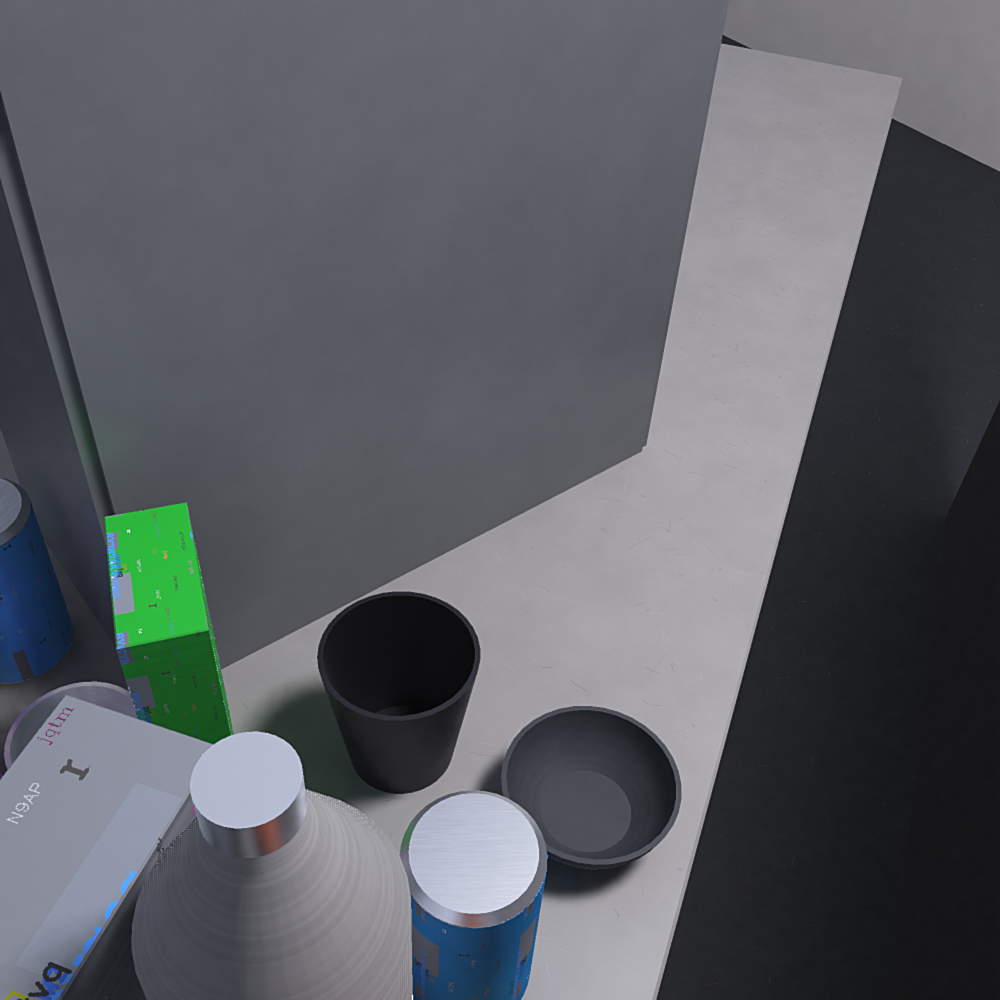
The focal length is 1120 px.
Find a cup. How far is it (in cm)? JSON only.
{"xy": [399, 677], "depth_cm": 67.7}
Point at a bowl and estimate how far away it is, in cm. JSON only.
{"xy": [593, 785], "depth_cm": 65.7}
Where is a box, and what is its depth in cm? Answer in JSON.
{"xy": [165, 623], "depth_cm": 50.9}
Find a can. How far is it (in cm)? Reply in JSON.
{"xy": [473, 896], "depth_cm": 48.0}
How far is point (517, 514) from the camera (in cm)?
82.0
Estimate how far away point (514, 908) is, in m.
0.479
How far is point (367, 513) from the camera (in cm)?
70.9
